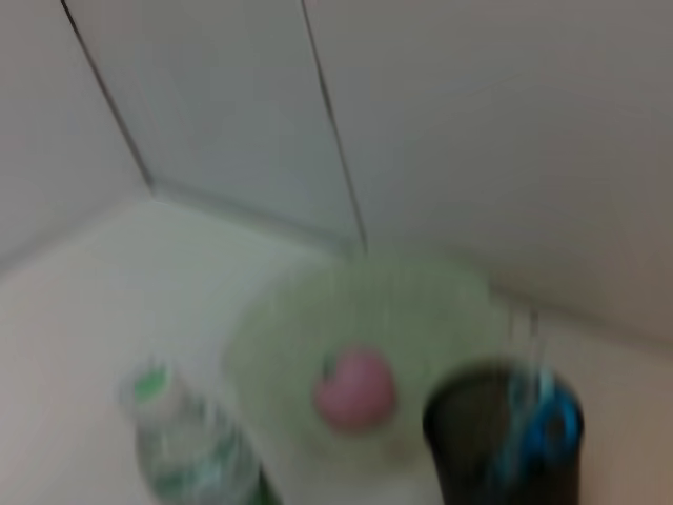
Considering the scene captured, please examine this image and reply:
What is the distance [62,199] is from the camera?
81.0cm

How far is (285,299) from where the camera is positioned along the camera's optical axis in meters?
0.555

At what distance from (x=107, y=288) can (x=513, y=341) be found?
43.7cm

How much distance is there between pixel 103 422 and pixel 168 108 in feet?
1.187

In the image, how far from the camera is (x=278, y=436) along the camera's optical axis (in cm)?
48.3

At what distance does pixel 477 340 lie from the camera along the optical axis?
0.511 m

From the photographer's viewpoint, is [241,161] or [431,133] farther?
[241,161]

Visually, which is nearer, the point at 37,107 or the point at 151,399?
the point at 151,399

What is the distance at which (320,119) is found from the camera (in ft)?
1.864

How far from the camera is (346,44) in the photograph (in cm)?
49.2

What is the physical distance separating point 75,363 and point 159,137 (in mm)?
309

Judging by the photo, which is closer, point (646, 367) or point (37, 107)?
point (646, 367)

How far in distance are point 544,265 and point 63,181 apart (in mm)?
598

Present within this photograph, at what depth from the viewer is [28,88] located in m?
0.735

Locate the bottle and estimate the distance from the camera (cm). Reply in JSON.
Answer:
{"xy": [184, 452], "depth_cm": 32.6}

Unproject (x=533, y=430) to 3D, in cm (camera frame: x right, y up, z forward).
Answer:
(9.9, -9.2, 33.4)

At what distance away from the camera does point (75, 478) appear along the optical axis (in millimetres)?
493

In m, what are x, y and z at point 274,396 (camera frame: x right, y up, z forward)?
(-0.052, -0.108, 0.484)
